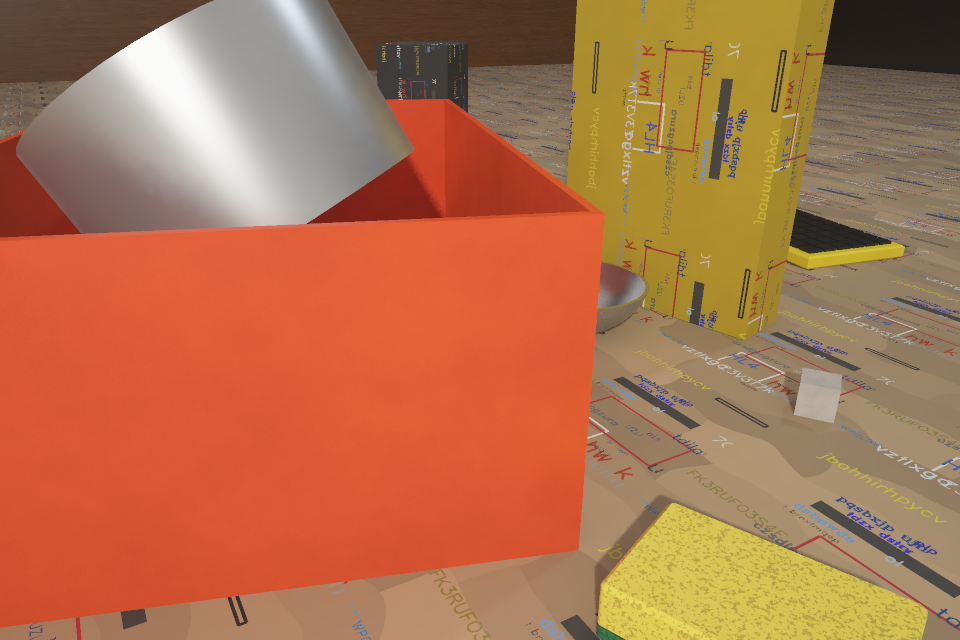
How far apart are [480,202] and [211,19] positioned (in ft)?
0.815

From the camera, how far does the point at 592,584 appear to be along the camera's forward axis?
0.336m

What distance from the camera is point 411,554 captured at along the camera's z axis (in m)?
0.338

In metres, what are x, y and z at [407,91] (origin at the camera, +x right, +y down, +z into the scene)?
(-0.070, -0.220, 0.698)

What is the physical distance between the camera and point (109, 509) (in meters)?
0.298

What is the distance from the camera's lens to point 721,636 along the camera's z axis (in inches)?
10.73

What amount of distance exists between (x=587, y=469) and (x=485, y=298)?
169 millimetres

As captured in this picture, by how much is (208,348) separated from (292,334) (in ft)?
0.105

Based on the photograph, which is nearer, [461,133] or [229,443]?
[229,443]

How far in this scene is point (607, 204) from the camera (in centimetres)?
64.5

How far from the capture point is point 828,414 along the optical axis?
469mm

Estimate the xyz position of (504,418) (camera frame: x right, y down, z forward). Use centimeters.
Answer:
(1.1, 4.3, 31.9)

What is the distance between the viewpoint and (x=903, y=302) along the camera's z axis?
666 millimetres

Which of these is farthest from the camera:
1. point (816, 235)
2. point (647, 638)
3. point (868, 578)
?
point (816, 235)

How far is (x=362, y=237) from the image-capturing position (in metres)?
0.275

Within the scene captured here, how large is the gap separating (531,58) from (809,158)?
2.307 meters
